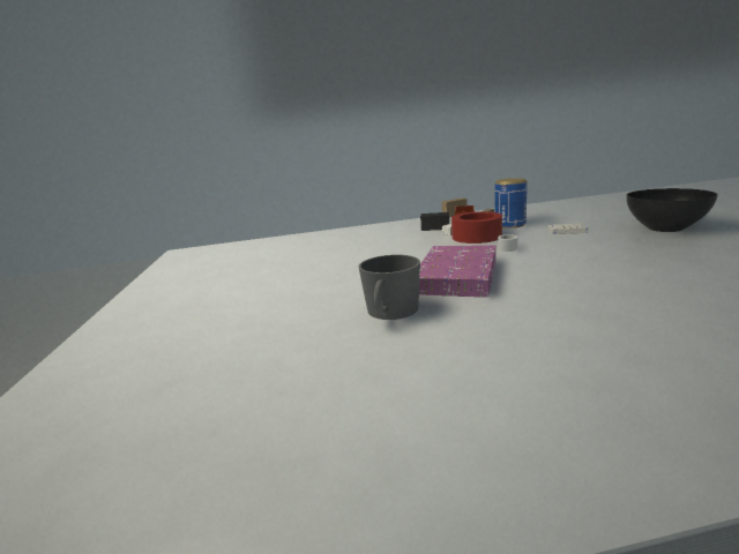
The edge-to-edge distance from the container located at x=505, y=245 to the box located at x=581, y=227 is 12.7 cm.
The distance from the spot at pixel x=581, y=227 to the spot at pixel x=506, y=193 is 18.2 cm.
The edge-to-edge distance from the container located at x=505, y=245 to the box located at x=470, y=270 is 5.8 cm.
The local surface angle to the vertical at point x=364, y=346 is 90°.
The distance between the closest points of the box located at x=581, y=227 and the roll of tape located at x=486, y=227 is 10.5 cm.
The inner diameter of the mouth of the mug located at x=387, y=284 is 8.2 cm.
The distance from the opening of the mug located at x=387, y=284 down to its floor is 6.4 cm.
